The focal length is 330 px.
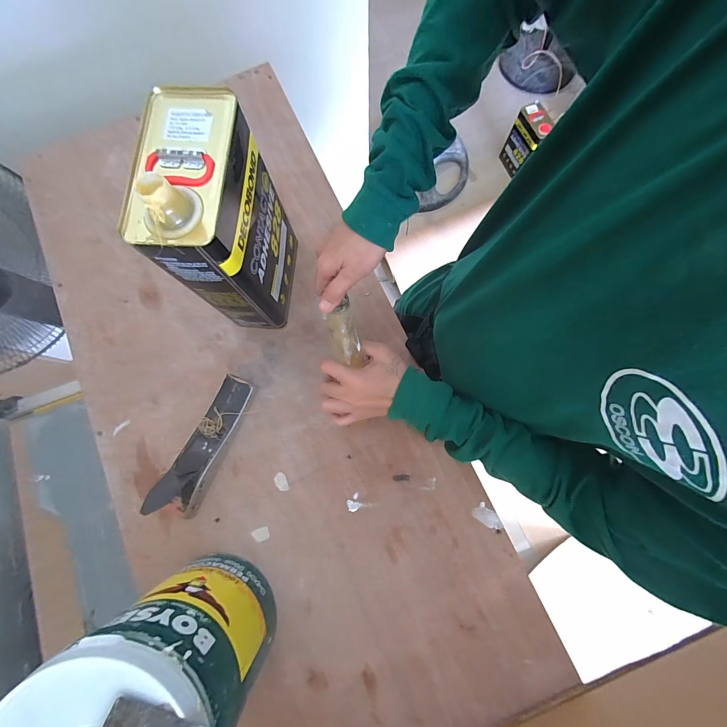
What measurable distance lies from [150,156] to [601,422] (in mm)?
442

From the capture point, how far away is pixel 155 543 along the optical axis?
46.0cm

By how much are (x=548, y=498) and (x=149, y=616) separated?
1.368 ft

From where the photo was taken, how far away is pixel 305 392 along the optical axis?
502 mm

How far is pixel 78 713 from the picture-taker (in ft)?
0.79

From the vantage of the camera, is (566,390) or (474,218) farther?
(474,218)

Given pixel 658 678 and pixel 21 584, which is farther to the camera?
pixel 21 584

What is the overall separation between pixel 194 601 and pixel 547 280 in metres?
0.45

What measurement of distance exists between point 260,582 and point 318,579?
0.08m

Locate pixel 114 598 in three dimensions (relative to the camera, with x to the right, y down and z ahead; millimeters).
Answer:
(-344, 325, 450)

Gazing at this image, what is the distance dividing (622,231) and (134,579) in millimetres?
645

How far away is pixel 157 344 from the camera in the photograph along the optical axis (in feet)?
1.71

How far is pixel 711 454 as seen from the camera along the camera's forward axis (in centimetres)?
18.0

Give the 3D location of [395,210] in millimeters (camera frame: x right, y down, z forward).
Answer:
(31, -149, 319)

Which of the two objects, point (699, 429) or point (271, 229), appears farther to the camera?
point (271, 229)

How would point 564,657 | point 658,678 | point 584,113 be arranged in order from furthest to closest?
point 564,657
point 658,678
point 584,113

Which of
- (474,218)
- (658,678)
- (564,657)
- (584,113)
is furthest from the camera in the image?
(474,218)

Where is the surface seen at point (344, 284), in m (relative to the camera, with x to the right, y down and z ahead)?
(-0.020, -0.083, 0.339)

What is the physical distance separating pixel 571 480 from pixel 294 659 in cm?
41.9

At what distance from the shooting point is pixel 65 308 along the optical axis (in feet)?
1.75

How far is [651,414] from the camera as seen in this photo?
19.9cm

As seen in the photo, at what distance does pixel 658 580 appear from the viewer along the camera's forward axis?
10.96 inches

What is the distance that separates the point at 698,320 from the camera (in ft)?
0.51
